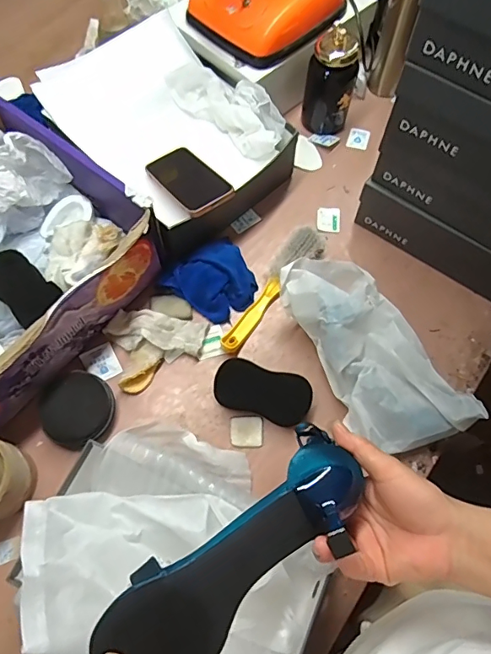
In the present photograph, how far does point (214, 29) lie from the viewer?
0.733m

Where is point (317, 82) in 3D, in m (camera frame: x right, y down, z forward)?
(0.115, -0.390, 0.761)

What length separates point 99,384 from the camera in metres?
0.621

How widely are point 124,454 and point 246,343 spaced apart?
23.5 centimetres

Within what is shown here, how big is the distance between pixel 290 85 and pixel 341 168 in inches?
6.51

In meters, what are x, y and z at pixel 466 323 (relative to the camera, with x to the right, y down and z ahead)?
(0.319, -0.005, 0.690)

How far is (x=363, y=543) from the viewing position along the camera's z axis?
37.4cm

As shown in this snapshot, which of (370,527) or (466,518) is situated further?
(370,527)

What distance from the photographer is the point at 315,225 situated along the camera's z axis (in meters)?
0.758

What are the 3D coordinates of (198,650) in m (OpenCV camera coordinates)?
(-0.033, 0.225, 0.332)

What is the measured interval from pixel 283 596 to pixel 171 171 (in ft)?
1.893

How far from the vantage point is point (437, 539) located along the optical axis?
13.53 inches

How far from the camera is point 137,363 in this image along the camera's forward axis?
0.642 m

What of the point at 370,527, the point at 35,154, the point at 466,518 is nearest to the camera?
the point at 466,518

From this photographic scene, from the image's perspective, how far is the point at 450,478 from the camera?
1.271 m

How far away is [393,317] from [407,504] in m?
0.304

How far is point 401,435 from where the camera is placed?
1.921ft

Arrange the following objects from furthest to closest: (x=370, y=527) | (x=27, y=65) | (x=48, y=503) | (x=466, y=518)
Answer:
(x=27, y=65) > (x=48, y=503) > (x=370, y=527) > (x=466, y=518)

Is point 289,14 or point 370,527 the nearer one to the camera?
point 370,527

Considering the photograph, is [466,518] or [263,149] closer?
[466,518]

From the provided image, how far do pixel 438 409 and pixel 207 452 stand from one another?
285mm

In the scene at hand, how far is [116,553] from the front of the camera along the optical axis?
46.4 centimetres

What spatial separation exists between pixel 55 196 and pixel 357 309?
46.0 cm
